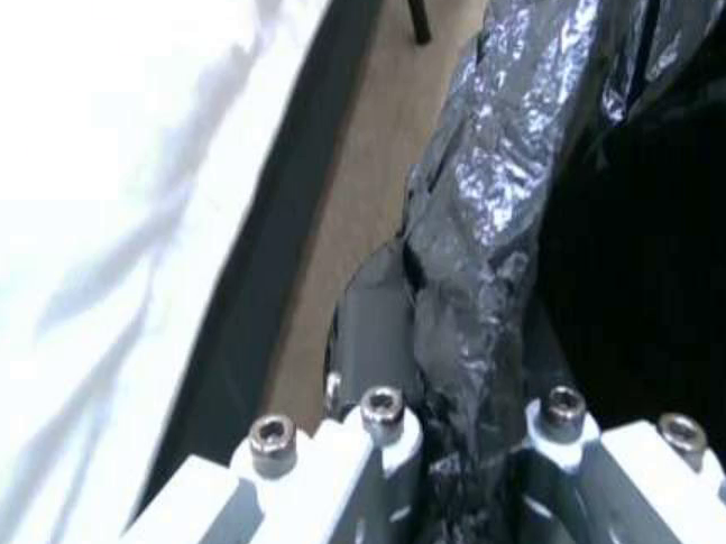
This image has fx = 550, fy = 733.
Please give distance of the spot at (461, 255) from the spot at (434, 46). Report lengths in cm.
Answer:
Best guess: 89.5 centimeters.
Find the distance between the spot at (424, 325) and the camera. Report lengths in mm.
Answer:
Estimated at 102 millimeters.
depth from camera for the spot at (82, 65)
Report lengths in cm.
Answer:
I'd estimate 22.2 centimeters.
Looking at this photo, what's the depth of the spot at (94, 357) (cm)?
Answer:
Close to 23.3 centimeters.
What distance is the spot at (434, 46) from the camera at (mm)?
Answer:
939 millimeters, roughly.
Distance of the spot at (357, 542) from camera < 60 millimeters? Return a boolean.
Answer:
false
